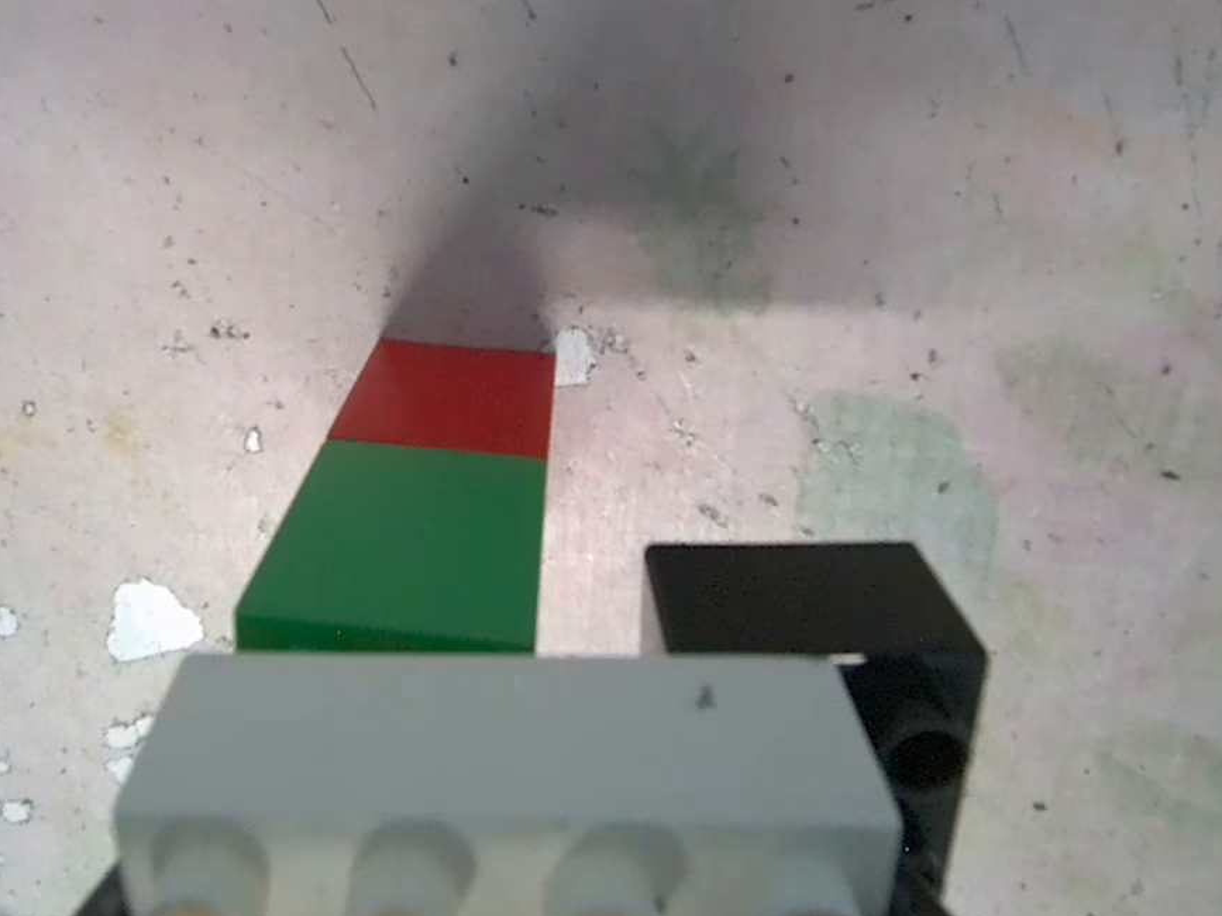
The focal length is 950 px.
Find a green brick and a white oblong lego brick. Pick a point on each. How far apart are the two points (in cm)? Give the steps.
Green brick: at (403, 541), depth ≈ 11.6 cm
White oblong lego brick: at (510, 861), depth ≈ 6.8 cm
Offset in the image plane ≈ 1.6 cm
Depth offset = 11.6 - 6.8 = 4.8 cm
Straight-line distance = sqrt(offset in the image plane^2 + depth offset^2) = sqrt(1.6^2 + 4.8^2) = 5.1 cm
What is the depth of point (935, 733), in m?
0.091
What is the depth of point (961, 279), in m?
0.159
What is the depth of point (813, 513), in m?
0.174
